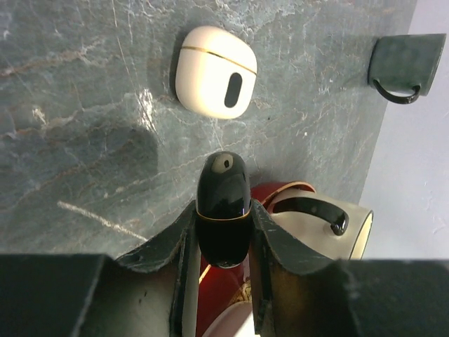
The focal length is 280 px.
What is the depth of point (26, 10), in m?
0.089
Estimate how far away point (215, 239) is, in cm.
11.8
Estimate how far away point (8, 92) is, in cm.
9.1
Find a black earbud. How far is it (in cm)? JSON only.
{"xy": [223, 225], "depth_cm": 11.4}
